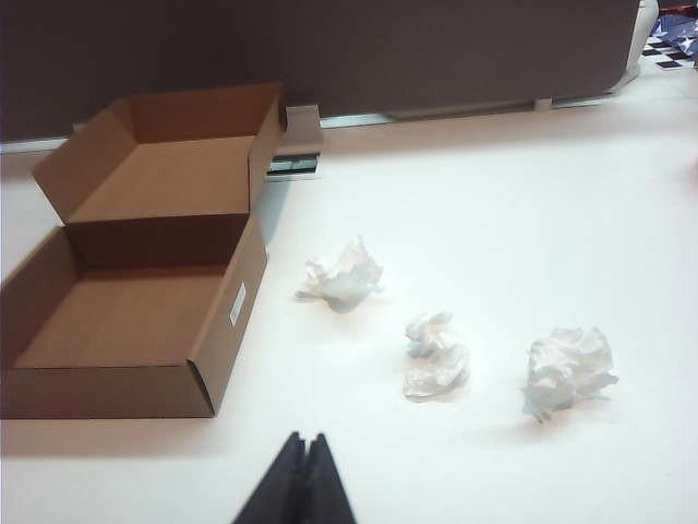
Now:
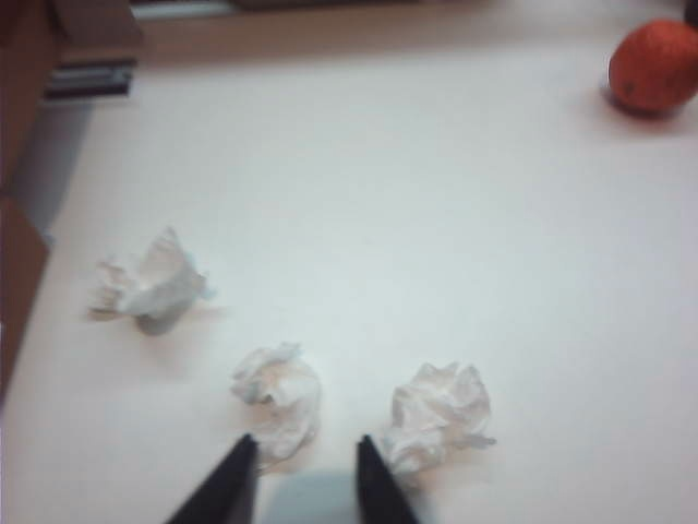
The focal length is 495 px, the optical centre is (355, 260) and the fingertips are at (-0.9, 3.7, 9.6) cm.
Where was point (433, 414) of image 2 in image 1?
[564, 356]
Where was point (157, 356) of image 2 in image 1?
[343, 326]
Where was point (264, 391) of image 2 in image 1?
[428, 340]
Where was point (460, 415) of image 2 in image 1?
[587, 360]
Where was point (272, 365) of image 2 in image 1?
[433, 323]
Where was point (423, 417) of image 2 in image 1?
[556, 357]
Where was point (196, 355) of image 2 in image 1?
[372, 326]
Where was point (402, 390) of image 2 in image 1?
[538, 341]
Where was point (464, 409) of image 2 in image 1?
[590, 355]
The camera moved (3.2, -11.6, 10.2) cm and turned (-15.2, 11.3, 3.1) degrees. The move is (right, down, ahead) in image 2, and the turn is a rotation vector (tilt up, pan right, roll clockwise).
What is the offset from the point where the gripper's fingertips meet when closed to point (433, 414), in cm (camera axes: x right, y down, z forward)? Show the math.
In image 1: (564, 356)
Lens distortion: small
With the camera's turn undone = (564, 356) rotated by (15.2, -11.3, -3.1) degrees = (455, 213)
Shift in y = 213 - 414 = -201 px
Pixels from centre = 213 - 260 = -47 px
Depth = (focal length * move down - pixels from centre * move ahead) / shift = (495 * (-11.6) - (-47) * 10.2) / (-201) = (-5742 - (-479.4)) / (-201) = -5262.6 / (-201) = 26.2 cm
Right of the camera = (x - centre x) * depth / focal length = (433 - 355) * 26.2 / 495 = 4.1 cm
Down from the camera = (y - centre y) * depth / focal length = (414 - 260) * 26.2 / 495 = 8.2 cm
From the fingertips = (right, down, depth) - fingertips = (4.1, 8.2, 26.2) - (-0.9, 3.7, 9.6) = (5.0, 4.5, 16.6) cm
Between the fingers? no
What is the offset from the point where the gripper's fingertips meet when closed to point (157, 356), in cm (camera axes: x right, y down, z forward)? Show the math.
In image 1: (343, 326)
Lens distortion: small
With the camera's turn undone = (343, 326) rotated by (15.2, -11.3, -3.1) degrees = (243, 197)
Shift in y = 197 - 356 = -159 px
Pixels from centre = 197 - 260 = -63 px
Depth = (focal length * move down - pixels from centre * move ahead) / shift = (495 * (-11.6) - (-63) * 10.2) / (-159) = (-5742 - (-642.6)) / (-159) = -5099.4 / (-159) = 32.1 cm
Right of the camera = (x - centre x) * depth / focal length = (157 - 355) * 32.1 / 495 = -12.8 cm
Down from the camera = (y - centre y) * depth / focal length = (356 - 260) * 32.1 / 495 = 6.2 cm
From the fingertips = (right, down, depth) - fingertips = (-12.8, 6.2, 32.1) - (-0.9, 3.7, 9.6) = (-11.9, 2.5, 22.5) cm
Between the fingers? no
